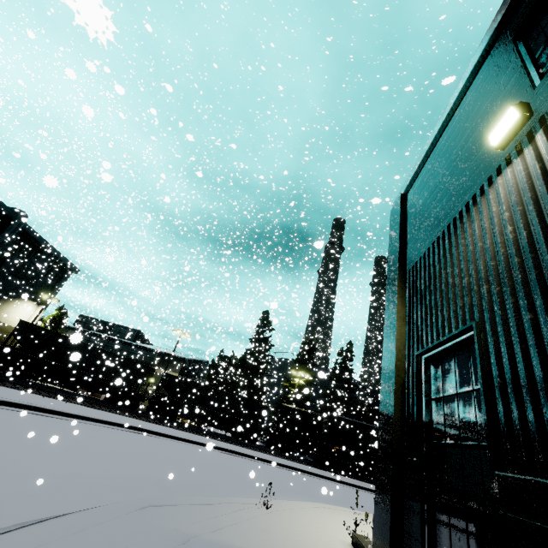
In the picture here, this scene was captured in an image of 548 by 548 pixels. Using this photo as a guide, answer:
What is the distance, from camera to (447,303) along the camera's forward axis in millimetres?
4117

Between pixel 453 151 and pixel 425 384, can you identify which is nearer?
pixel 425 384

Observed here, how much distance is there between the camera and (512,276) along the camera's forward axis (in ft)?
9.70

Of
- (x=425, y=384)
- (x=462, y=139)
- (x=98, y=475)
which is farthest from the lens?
(x=98, y=475)

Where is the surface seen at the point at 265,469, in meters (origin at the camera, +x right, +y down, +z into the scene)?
(-0.48, 11.57, 16.20)

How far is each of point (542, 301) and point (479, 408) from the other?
4.87ft

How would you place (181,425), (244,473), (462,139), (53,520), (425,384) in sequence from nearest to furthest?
(53,520) → (425,384) → (462,139) → (244,473) → (181,425)

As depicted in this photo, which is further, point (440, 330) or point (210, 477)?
point (210, 477)

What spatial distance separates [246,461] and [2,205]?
1452 inches

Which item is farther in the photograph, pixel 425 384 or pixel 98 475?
pixel 98 475

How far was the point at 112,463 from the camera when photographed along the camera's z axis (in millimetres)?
7535

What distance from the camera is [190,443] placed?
1747 centimetres

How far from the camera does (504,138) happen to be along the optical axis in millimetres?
3488

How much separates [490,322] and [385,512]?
3.28 metres

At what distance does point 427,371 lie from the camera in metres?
4.46

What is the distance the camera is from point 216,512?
16.8 ft

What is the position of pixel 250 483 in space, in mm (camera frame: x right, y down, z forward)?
(-910, 8094, 10594)

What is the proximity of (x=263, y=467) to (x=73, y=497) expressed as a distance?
15.1 metres

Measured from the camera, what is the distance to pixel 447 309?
4.08 m

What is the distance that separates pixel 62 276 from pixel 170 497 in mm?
46663

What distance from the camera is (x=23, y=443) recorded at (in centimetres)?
696

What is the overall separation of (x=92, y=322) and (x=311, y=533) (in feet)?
161

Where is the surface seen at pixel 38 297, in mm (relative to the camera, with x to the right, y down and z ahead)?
(-32850, 3279, 38156)
